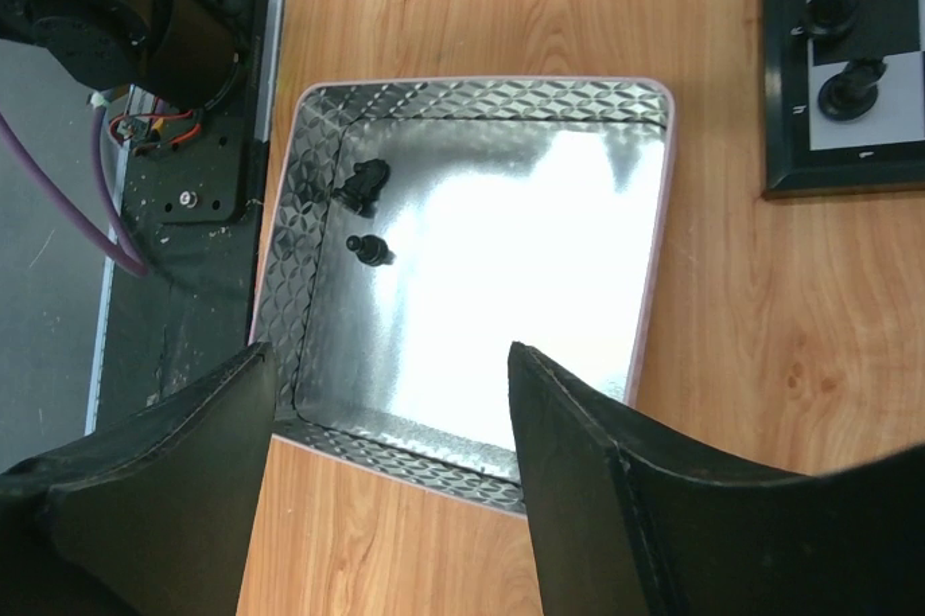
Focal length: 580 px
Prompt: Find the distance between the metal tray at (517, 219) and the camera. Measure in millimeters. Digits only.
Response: 277

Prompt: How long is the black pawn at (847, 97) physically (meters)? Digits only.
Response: 0.026

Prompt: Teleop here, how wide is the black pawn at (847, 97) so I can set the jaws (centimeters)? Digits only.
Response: 1.7

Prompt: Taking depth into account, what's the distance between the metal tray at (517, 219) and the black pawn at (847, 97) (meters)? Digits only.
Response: 0.131

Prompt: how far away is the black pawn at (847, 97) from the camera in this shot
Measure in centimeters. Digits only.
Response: 20.5

